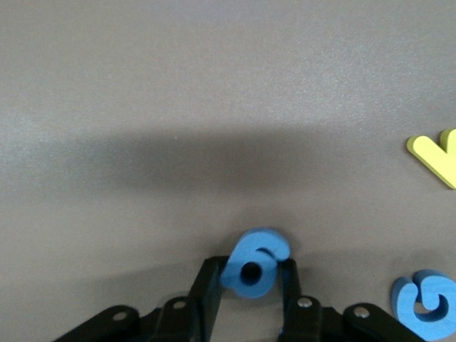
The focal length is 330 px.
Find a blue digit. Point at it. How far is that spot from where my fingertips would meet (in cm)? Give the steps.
Where the fingertips would meet: at (248, 276), depth ≈ 16.4 cm
Blue digit: at (250, 272), depth ≈ 15.3 cm
Forward = object depth - fingertip depth = 15.3 - 16.4 = -1.1 cm
Right of the fingertips ≈ 0.1 cm
Down from the fingertips ≈ -0.6 cm
Distance = sqrt(forward^2 + right^2 + down^2) = sqrt((-1.1)^2 + 0.1^2 + (-0.6)^2) = 1.3 cm
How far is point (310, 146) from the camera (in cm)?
14.9
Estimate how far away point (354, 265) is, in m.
0.153
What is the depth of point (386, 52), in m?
0.145
